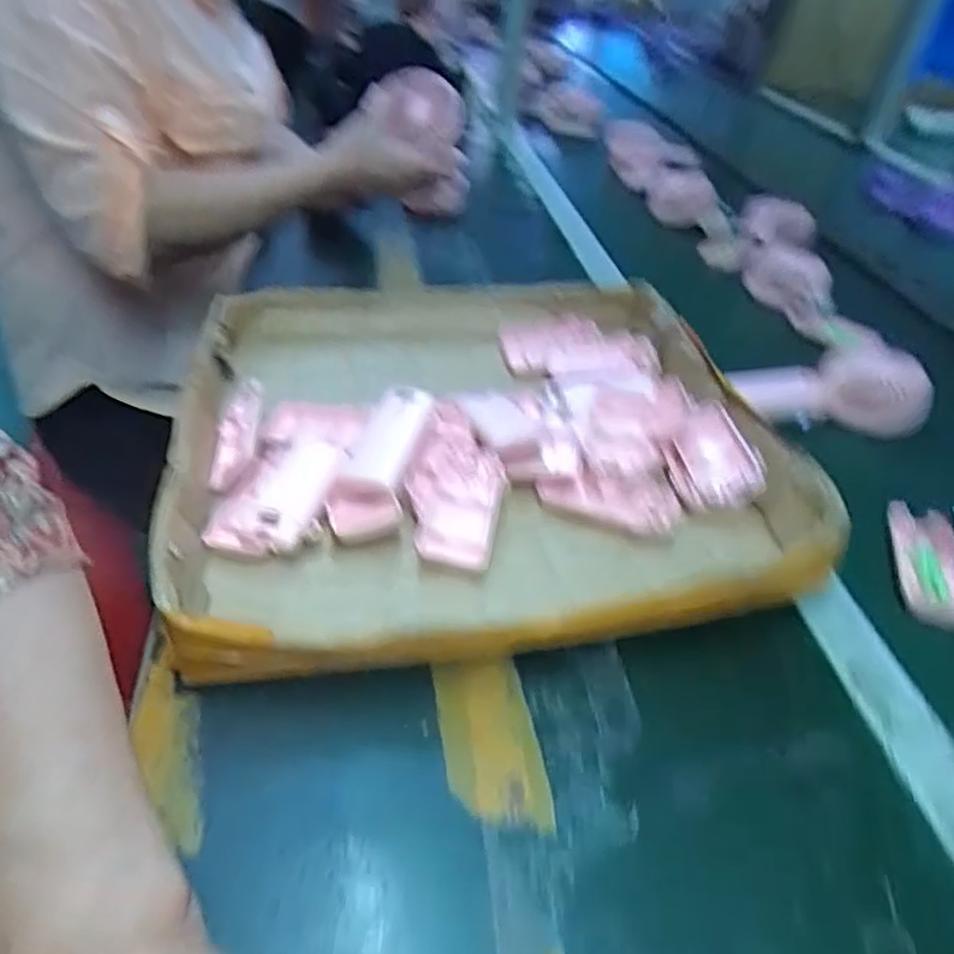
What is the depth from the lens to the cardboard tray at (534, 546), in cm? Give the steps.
Edge pixels: (149, 559), (839, 493)
Physical size across the view ≈ 51.3 cm
Size in the image = √((839 − 149)² + (559 − 493)²) = 693 px
Focal length ≈ 680 px
Distance from the camera = focal length × physical size / size in the image = 680 × 51.3 / 693 = 50.3 cm
